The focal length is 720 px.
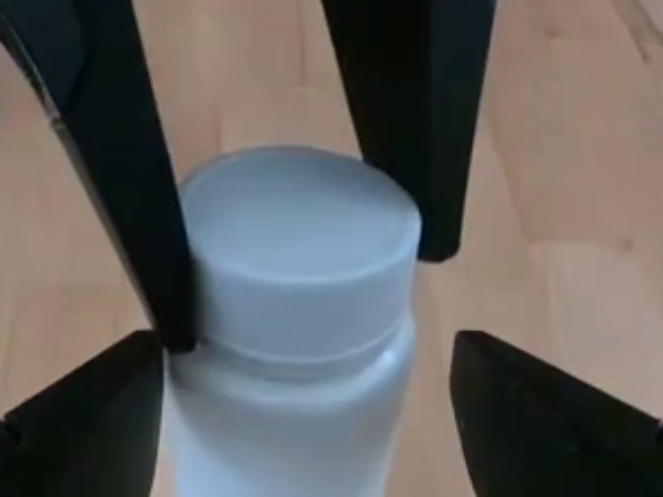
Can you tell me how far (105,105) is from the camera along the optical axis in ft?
0.269

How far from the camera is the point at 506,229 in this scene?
33.7 centimetres

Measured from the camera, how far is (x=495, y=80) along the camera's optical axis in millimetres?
394

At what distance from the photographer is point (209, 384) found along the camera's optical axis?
10.1 cm

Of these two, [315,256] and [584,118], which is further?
[584,118]

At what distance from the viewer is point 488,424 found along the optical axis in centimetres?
9.4

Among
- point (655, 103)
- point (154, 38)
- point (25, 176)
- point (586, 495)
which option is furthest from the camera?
point (154, 38)

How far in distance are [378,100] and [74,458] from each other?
0.068 m

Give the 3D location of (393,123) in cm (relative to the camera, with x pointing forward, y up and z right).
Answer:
(10.8, 1.9, 0.9)

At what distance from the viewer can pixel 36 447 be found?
66 millimetres

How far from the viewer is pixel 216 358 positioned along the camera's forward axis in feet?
0.332

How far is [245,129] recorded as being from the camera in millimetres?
373

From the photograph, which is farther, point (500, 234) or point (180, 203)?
point (500, 234)

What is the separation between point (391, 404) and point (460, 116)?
0.043m

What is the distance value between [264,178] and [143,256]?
0.022m

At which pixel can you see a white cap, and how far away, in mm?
(302,247), 94 mm

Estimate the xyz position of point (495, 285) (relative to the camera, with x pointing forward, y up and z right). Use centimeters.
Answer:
(32.0, -1.6, 6.9)

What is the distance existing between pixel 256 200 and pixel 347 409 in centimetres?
3.2
